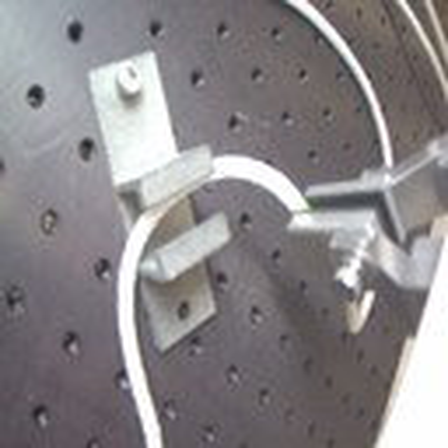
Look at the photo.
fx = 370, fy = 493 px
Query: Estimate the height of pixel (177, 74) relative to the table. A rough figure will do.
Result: about 0 cm
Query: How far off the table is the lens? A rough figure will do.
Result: about 13 cm
